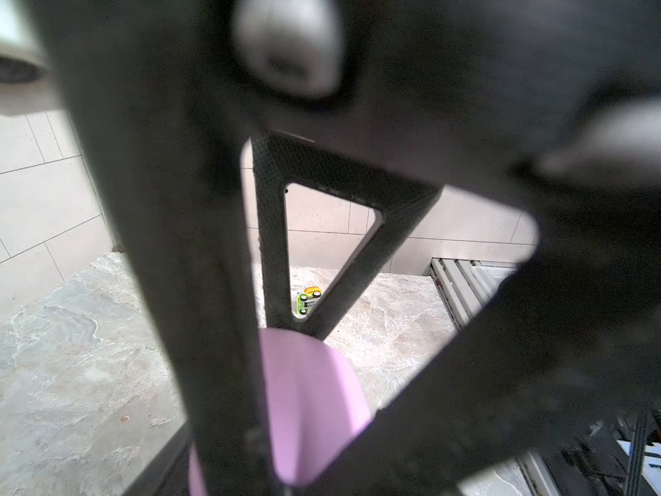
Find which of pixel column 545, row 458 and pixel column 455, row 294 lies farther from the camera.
pixel column 455, row 294
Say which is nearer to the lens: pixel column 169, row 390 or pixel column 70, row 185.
pixel column 169, row 390
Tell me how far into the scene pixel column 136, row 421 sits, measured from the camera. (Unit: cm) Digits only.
27.9
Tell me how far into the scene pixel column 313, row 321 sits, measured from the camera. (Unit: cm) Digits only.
10.0
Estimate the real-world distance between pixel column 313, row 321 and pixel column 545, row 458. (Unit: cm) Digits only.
31.7
